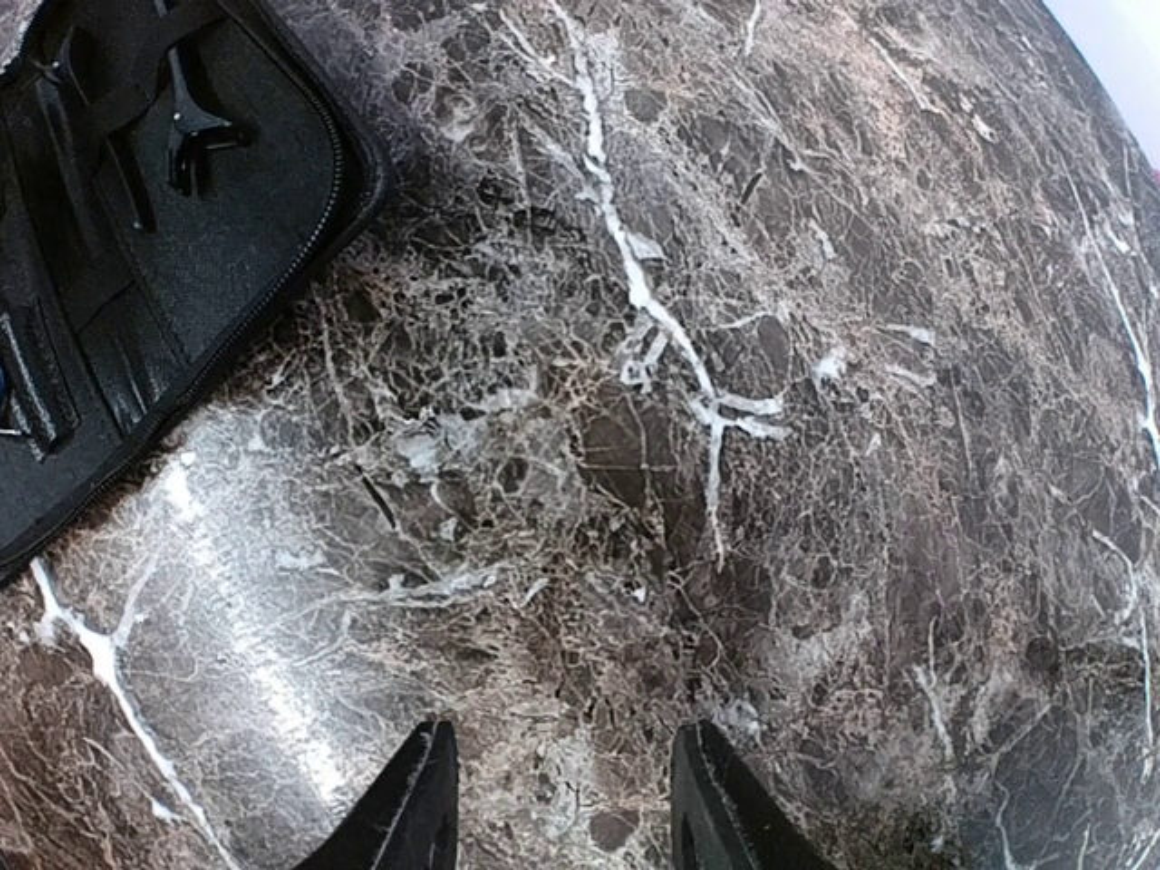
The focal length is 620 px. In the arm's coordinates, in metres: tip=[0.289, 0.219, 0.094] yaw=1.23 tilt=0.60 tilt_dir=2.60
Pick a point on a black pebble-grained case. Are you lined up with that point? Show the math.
Black pebble-grained case: at (187, 167)
Going straight down, the gripper lands at: (530, 651)
Offset right in the picture ≈ -0.106 m
Offset up in the picture ≈ 0.140 m
Picture right, in the arm's axes = (cos(yaw), sin(yaw)) = (cos(1.23), sin(1.23)) = (0.334, 0.942)
Picture up, in the arm's axes = (-sin(yaw), cos(yaw)) = (-0.942, 0.334)
Move = offset right × picture right + offset up × picture up = -0.106 × (0.334, 0.942) + 0.140 × (-0.942, 0.334) = (-0.167, -0.053) m
Target = tip + move = (0.289, 0.219) + (-0.167, -0.053) = (0.122, 0.166) m
Distance to move = √((-0.167)² + (-0.053)²) = 0.175 m
Lined up (within 0.02 m)? 0.175 ≥ 0.02, so no
